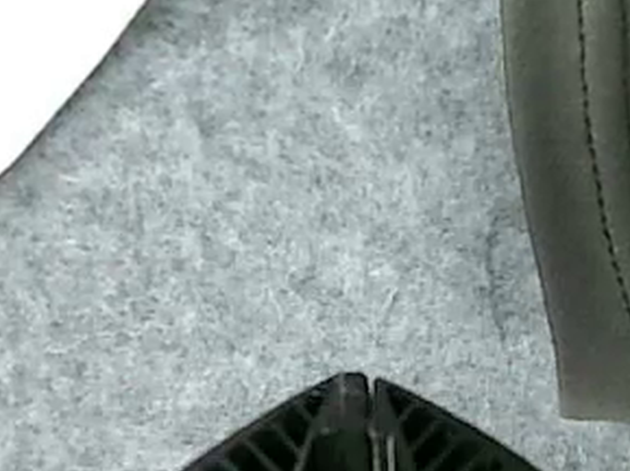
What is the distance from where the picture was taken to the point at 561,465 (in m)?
0.168

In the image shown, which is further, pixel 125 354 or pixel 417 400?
pixel 125 354

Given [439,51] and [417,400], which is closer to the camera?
[417,400]

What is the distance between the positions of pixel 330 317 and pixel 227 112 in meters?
0.038

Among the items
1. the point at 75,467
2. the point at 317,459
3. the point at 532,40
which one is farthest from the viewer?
the point at 75,467

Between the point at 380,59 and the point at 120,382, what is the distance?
7.0 cm

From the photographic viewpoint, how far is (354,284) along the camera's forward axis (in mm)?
165

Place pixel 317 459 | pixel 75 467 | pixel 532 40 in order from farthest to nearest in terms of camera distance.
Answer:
pixel 75 467 > pixel 532 40 > pixel 317 459

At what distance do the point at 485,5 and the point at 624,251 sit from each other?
4.5cm

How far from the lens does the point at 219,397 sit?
17.2cm

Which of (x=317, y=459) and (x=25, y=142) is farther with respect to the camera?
(x=25, y=142)

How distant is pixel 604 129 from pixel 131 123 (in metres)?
0.076

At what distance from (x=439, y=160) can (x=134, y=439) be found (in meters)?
0.071

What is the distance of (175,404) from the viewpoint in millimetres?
173

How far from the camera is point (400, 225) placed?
162 mm

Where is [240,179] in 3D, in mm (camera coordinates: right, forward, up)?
(-12, 164, 9)

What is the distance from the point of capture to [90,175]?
16.7 cm

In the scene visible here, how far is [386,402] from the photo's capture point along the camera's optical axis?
0.126 metres

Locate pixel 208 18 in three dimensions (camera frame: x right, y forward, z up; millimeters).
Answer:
(-17, 159, 34)

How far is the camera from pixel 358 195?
16.2cm

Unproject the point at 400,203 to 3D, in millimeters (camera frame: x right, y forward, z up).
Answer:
(14, 162, 5)

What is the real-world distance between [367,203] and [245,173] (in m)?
0.020

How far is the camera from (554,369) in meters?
0.164
